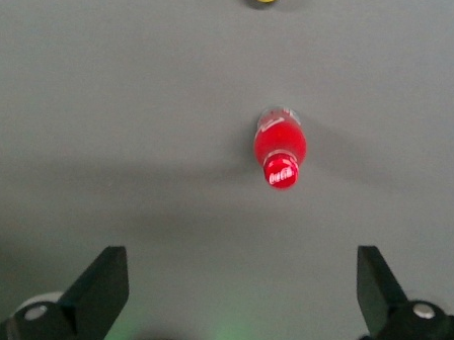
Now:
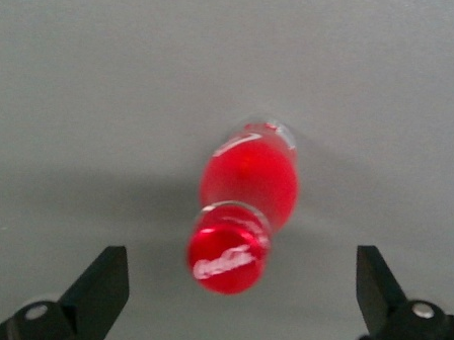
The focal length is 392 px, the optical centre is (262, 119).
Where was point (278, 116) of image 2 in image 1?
[289, 105]
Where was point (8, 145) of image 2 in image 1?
[112, 132]
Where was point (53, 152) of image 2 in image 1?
[142, 135]
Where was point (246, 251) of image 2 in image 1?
[292, 170]
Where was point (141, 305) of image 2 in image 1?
[204, 231]
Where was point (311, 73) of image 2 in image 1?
[309, 76]
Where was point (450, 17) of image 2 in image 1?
[396, 37]
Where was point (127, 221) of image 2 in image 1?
[193, 177]
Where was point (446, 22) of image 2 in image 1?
[394, 40]
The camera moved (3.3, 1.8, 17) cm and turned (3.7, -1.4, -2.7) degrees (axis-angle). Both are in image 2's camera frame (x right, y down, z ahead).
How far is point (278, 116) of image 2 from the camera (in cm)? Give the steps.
In image 1: (289, 105)
Lens distortion: small
With the camera's turn undone = (289, 105) rotated by (-3.7, 1.4, 2.7) degrees = (299, 132)
Shift in x = 299 - 278 = 21 px
Pixels from centre = 299 - 262 = 37 px
Depth = (focal length * move right - pixels from centre * move ahead) / shift = (392 * 3.3 - 37 * 17) / 21 = (1293.6 - 629) / 21 = 664.6 / 21 = 31.6 cm
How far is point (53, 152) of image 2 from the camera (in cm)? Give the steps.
In image 1: (142, 135)
Lens distortion: small
With the camera's turn undone = (142, 135) rotated by (-3.7, 1.4, 2.7) degrees = (151, 155)
Shift in x = 151 - 53 = 98 px
Pixels from centre = 151 - 262 = -111 px
Depth = (focal length * move right - pixels from centre * move ahead) / shift = (392 * 3.3 - (-111) * 17) / 98 = (1293.6 - (-1887)) / 98 = 3180.6 / 98 = 32.5 cm
